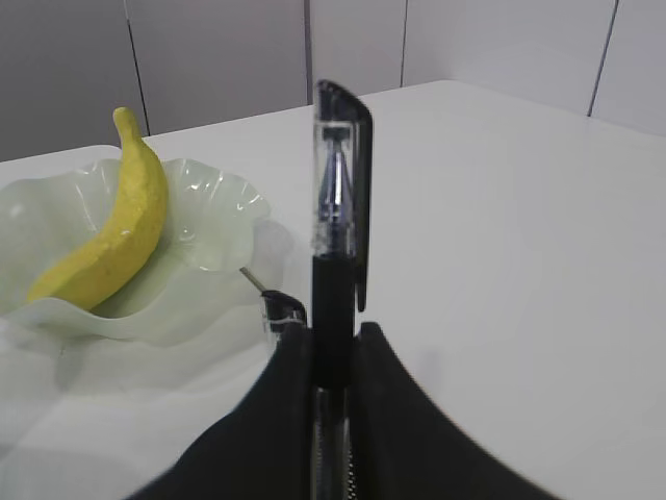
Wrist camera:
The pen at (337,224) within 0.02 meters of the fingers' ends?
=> no
